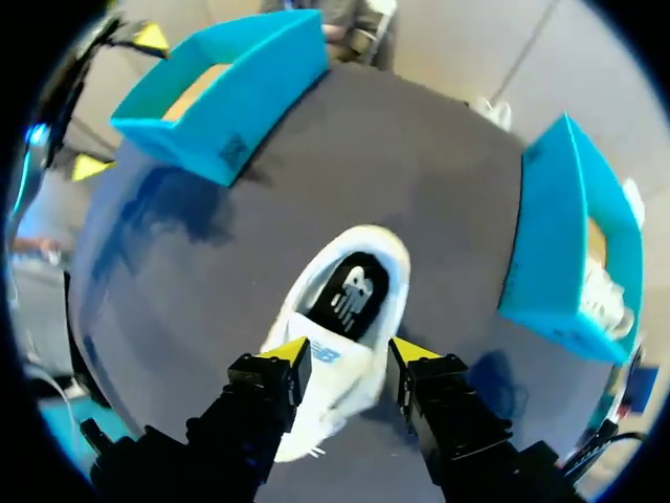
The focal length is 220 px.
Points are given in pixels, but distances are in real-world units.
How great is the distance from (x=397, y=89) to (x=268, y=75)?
22.4cm

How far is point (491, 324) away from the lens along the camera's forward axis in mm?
244

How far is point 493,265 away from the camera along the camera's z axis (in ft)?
0.841

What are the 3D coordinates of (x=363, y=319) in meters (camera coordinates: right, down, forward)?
(0.013, 0.058, 0.202)

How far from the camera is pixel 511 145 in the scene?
0.290 m

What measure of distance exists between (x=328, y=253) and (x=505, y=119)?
4.893 ft

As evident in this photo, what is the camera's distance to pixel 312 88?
0.302m

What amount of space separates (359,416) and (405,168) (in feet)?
1.087

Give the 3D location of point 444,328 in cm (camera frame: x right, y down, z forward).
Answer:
(11.6, 8.7, 24.4)

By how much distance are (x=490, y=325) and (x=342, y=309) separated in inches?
8.02

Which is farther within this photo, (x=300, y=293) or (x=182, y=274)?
(x=182, y=274)

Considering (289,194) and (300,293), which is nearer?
(300,293)

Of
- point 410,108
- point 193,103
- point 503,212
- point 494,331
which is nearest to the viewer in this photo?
point 193,103

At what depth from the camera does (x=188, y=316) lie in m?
0.242

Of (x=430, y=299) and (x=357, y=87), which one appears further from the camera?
(x=357, y=87)

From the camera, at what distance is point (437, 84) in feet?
3.483

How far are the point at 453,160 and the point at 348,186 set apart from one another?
16.5 cm

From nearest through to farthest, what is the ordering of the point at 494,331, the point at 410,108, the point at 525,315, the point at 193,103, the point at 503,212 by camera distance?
1. the point at 193,103
2. the point at 525,315
3. the point at 494,331
4. the point at 503,212
5. the point at 410,108

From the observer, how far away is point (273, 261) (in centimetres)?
25.5

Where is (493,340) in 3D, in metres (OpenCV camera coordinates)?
(0.196, 0.113, 0.240)

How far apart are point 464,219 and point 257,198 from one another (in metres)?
0.278

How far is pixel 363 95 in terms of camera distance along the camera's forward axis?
0.980 ft

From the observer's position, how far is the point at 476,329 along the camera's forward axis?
0.243m
